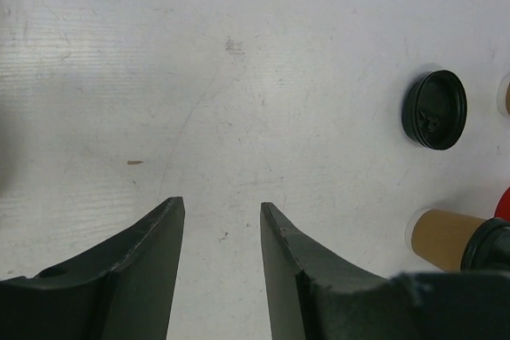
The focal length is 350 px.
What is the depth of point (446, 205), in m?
0.482
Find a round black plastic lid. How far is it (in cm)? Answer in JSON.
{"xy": [434, 109], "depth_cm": 41.3}
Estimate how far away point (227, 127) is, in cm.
31.5
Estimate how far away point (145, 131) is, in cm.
28.4
